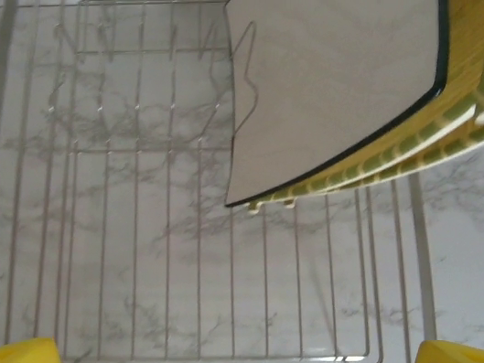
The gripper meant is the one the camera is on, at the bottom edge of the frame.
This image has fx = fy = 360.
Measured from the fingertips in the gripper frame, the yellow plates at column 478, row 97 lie 10 cm to the right, 6 cm up and 8 cm forward.
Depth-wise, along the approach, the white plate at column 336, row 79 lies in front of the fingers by 16 cm.
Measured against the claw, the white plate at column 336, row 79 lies right.
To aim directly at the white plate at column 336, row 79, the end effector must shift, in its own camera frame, up.
